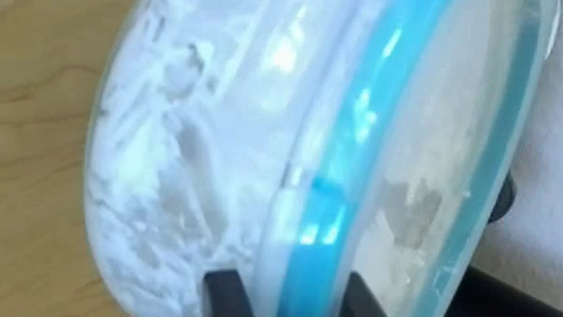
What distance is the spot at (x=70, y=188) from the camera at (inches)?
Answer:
12.5 in
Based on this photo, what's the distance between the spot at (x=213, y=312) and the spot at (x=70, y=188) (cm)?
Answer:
19.1 cm
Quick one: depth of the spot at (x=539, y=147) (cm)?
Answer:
75.6 cm
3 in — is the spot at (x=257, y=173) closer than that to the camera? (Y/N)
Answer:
N
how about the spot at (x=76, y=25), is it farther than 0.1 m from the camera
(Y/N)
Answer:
Y
